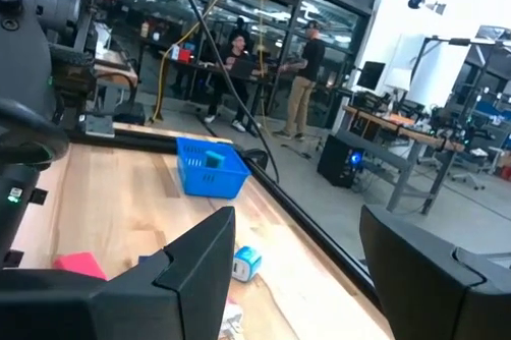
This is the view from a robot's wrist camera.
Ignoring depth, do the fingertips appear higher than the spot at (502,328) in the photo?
yes
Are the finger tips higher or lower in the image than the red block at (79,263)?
higher
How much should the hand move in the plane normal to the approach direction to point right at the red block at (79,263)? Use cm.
left 18.5, then down 12.8
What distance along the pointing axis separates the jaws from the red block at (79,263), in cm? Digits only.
14.9
